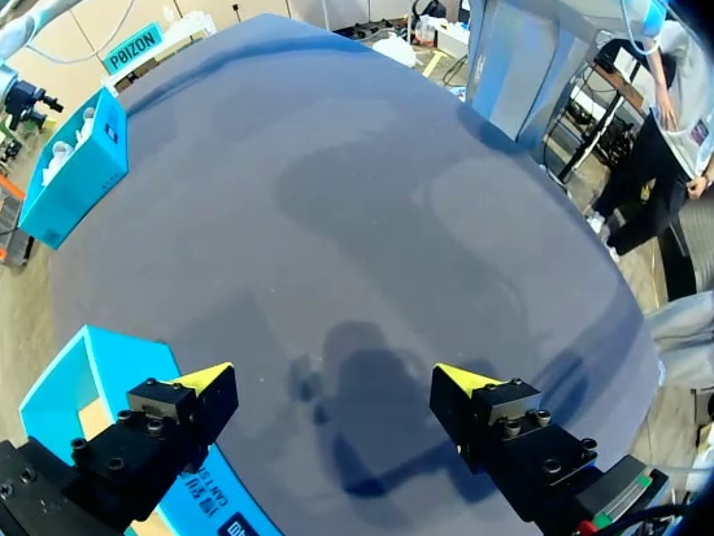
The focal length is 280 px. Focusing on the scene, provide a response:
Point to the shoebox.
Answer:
(85, 174)

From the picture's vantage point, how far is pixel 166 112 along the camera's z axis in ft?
1.575

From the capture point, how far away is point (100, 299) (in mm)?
316

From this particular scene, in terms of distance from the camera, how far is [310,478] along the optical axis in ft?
0.790

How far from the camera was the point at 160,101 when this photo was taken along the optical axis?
50.8 cm

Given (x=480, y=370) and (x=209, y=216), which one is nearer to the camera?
(x=480, y=370)

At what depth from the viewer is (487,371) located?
0.915 ft

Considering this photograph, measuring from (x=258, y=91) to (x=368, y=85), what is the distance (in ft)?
0.755

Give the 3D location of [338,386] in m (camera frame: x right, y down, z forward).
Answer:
(-0.019, 0.129, 0.280)

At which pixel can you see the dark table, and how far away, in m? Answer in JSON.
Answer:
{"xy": [351, 207], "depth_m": 0.356}

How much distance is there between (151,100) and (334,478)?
971 mm

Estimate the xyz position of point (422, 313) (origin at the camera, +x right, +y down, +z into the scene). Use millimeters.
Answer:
(75, 52, 306)

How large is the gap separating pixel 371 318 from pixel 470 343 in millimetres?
120

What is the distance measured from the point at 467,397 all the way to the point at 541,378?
0.948 feet

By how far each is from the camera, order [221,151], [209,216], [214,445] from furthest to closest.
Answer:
[221,151]
[209,216]
[214,445]

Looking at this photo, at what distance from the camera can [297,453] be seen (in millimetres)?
252

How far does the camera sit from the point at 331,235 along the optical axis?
342 millimetres

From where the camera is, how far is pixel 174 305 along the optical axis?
31.3cm
